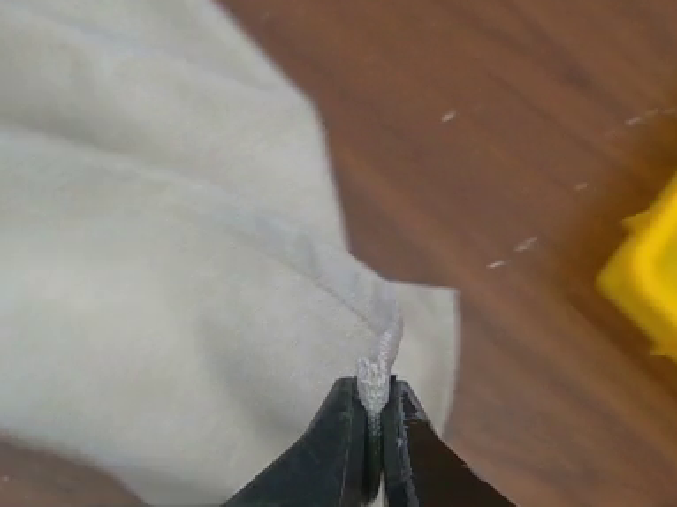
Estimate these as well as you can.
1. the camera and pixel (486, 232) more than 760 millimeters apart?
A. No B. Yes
A.
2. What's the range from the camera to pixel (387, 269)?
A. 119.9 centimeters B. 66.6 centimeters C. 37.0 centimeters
C.
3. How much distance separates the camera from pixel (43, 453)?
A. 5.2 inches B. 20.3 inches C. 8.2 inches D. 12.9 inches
D.
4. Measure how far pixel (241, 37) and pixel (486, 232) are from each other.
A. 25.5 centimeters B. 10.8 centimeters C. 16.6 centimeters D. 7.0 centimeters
C.
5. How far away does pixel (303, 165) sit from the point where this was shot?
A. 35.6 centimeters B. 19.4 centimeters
A.
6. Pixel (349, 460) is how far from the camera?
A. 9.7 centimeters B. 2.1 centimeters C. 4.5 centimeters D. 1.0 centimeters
A.
